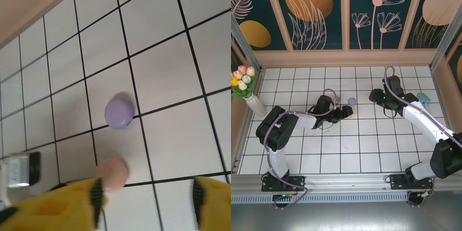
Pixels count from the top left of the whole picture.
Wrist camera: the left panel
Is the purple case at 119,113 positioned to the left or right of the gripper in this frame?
Left.
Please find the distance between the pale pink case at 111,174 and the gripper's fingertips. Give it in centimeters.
About 19.7 centimeters.
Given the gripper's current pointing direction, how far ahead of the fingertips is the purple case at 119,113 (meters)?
About 0.193 meters.
